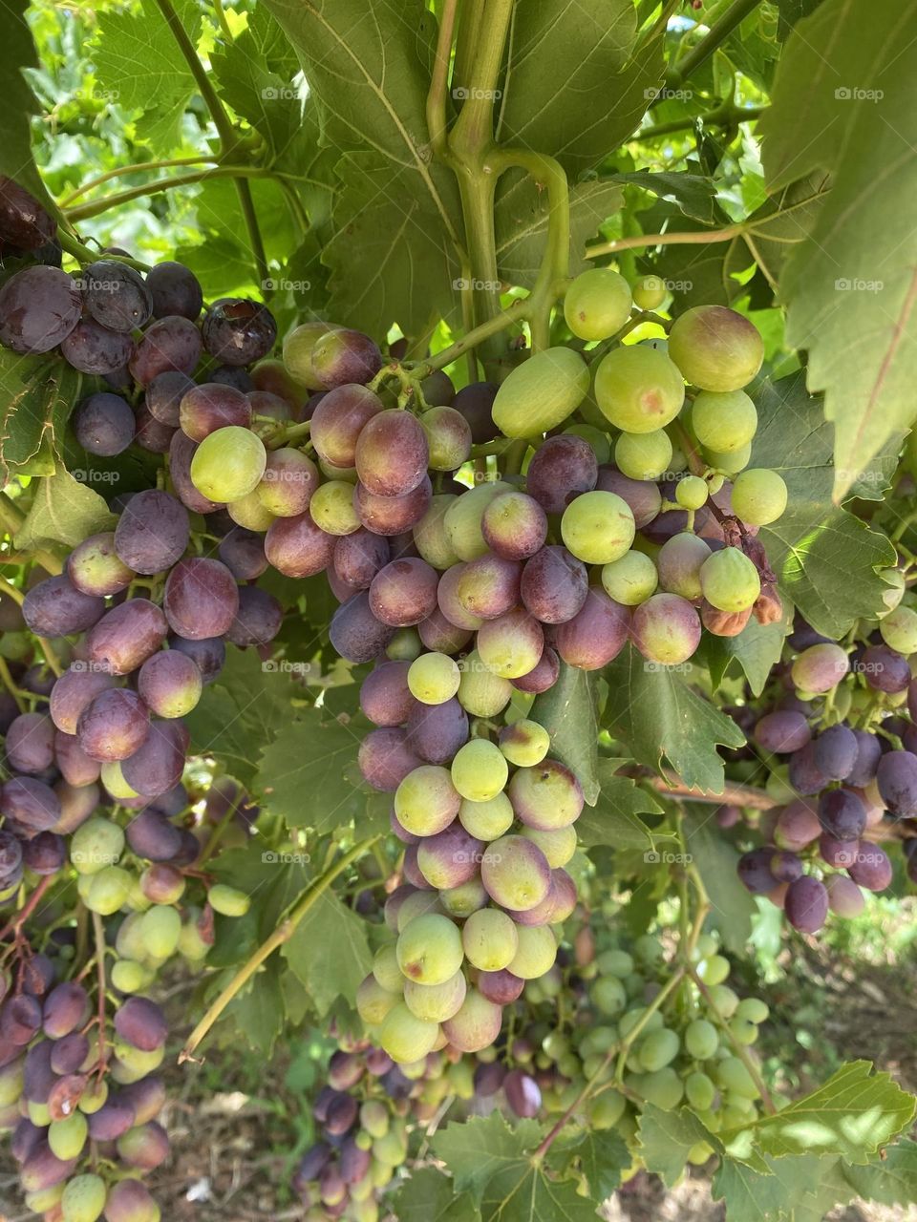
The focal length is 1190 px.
### What gripper opening do I need for the vine stem at (x=271, y=945)? [centimetres]
0.4

### Which one is farther, camera-wise: the dark purple grape at (x=152, y=532) or the green grape at (x=638, y=389)?
dark purple grape

### Give me the longest visible dimension of the vine stem at (x=271, y=945). [centimetres]
10.1

### Which is the far one, the vine stem at (x=271, y=945) or the green leaf at (x=812, y=519)?
vine stem

### width of the grape at (x=715, y=348)? [centimetres]
2.3

### What's the z-distance of the grape at (x=715, y=348) from the camera? [centimetres]
28.0

### For a two-finger grasp, how wide is the green grape at (x=638, y=389)? [centimetres]
2.1

